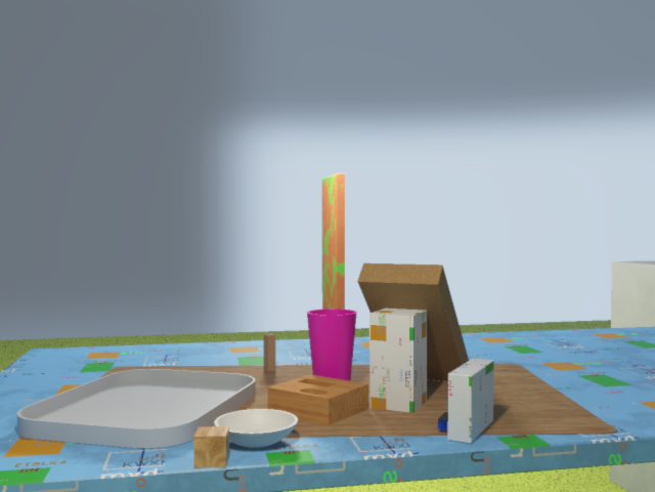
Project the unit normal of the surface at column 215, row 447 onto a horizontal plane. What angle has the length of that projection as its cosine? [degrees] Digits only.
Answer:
0
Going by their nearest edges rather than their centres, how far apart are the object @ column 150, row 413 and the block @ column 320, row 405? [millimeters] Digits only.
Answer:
44
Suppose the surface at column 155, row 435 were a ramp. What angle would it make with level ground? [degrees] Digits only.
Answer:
90
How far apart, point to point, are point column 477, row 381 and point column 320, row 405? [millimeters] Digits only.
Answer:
186
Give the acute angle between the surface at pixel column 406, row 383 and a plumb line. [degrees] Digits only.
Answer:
0
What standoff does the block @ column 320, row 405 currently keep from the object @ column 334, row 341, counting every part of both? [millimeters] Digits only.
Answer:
13
